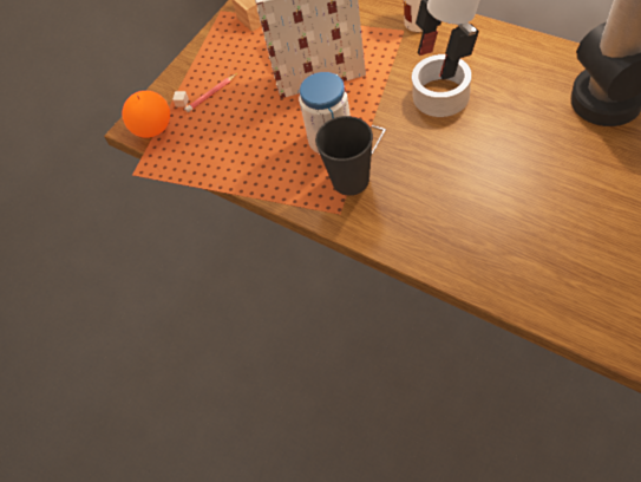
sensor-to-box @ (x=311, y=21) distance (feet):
4
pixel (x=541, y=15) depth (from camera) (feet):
5
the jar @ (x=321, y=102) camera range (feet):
4
